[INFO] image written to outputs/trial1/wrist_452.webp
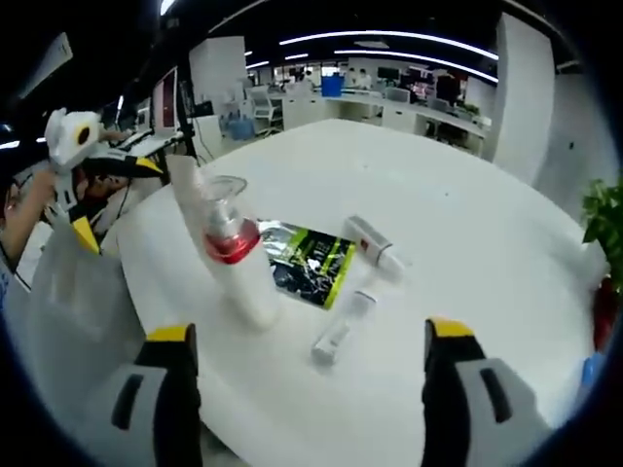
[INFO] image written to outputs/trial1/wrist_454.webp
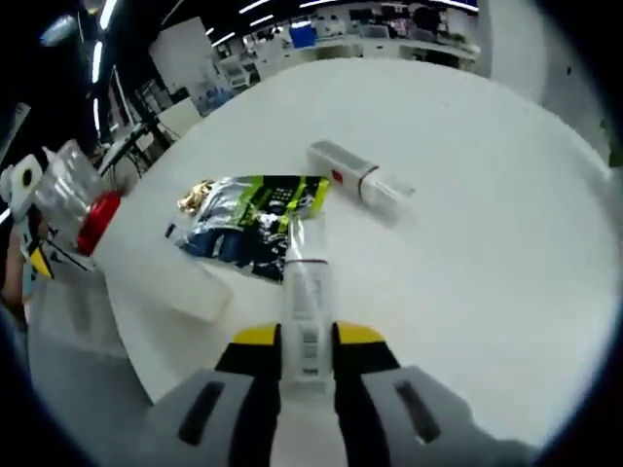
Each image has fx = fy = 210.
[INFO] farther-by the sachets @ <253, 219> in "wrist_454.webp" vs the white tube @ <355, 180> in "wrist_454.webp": 3 cm.
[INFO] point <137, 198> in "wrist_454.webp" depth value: 37 cm.
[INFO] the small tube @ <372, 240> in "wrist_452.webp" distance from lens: 27 cm.
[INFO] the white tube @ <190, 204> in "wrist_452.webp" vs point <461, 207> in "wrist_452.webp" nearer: The white tube @ <190, 204> in "wrist_452.webp".
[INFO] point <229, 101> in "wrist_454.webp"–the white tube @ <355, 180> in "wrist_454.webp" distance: 70 cm.
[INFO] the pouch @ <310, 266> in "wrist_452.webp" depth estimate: 27 cm.
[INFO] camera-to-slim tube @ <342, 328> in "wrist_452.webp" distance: 18 cm.
